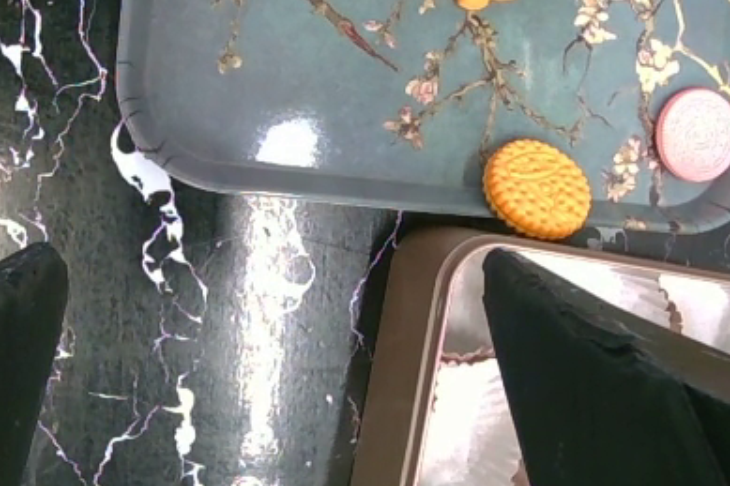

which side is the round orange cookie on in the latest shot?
Right.
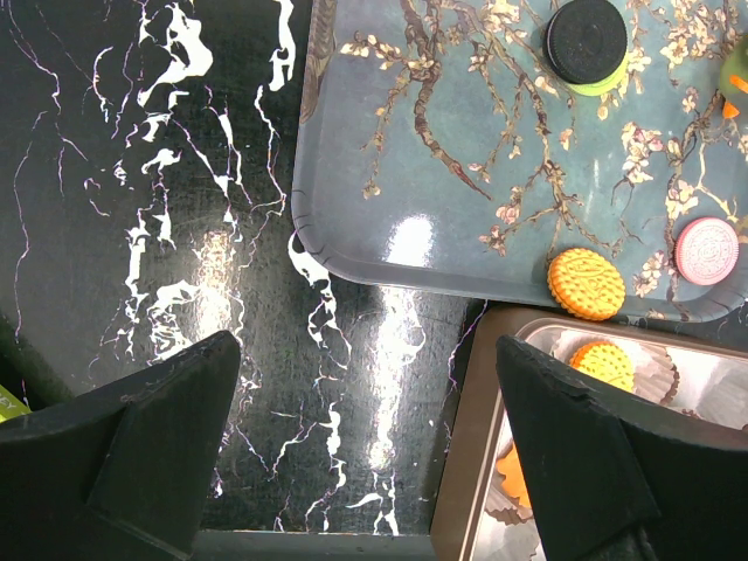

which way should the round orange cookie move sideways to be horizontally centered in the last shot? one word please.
Left.
